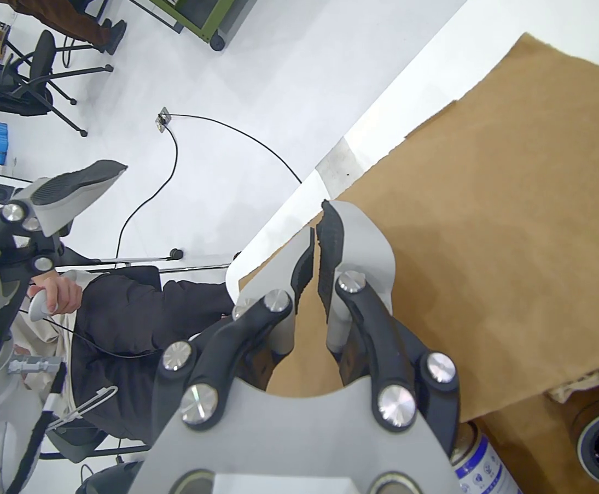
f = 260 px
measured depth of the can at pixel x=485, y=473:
16.7 cm
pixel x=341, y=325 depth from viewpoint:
9.1 cm
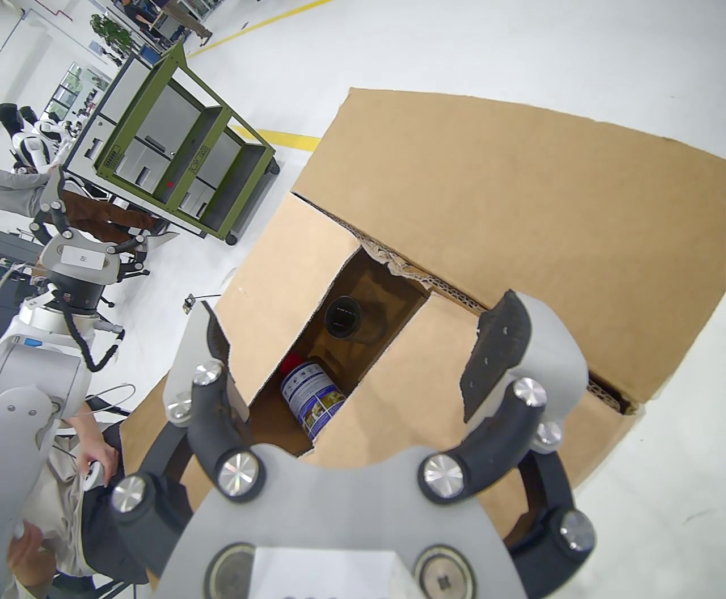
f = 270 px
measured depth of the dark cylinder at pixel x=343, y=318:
33.2 cm
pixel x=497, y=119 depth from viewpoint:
16.3 cm
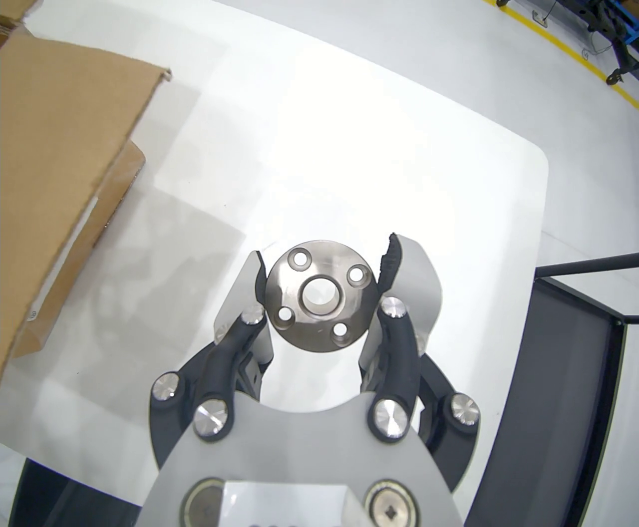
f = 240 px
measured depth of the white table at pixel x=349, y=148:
29.5 cm
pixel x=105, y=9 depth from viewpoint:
28.2 cm
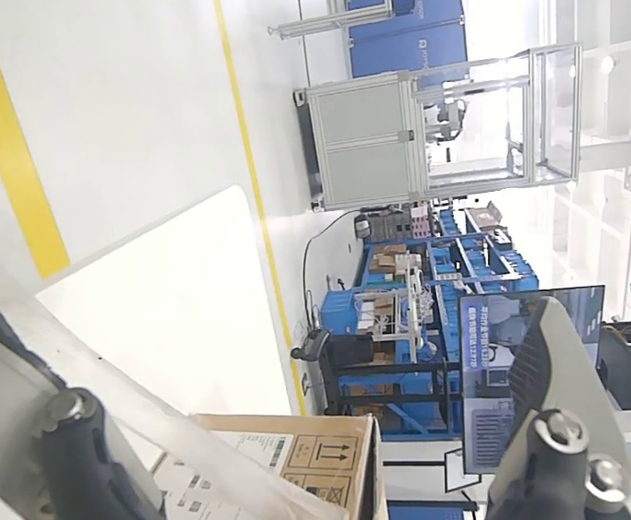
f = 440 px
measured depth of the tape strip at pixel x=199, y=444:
22.0 cm
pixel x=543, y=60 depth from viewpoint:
325.1 cm
